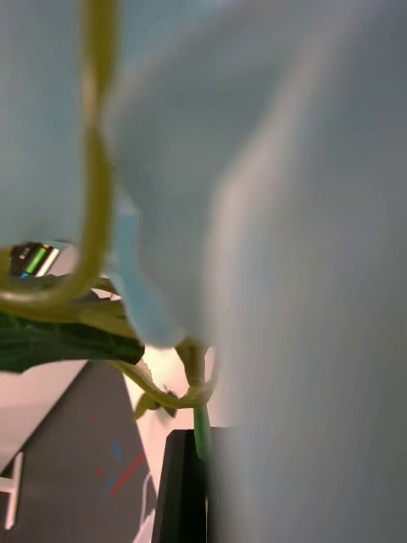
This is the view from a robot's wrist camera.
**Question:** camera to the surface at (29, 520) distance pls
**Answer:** 7.3 feet

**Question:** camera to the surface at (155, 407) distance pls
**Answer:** 2.1 feet

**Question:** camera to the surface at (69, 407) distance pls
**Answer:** 8.7 feet

